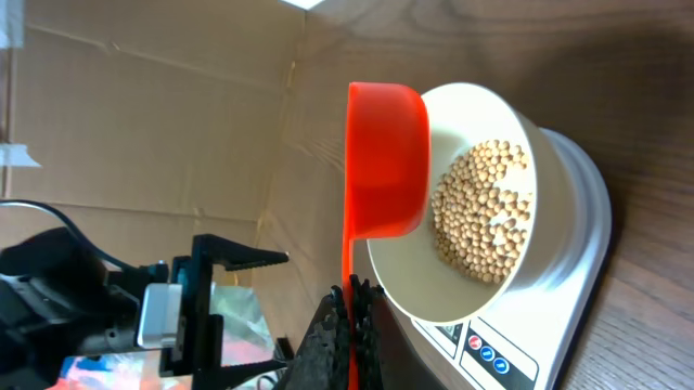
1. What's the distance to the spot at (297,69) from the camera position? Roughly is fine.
Roughly 92cm.
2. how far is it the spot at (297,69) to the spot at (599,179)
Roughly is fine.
Roughly 81cm.
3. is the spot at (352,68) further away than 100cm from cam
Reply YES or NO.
NO.
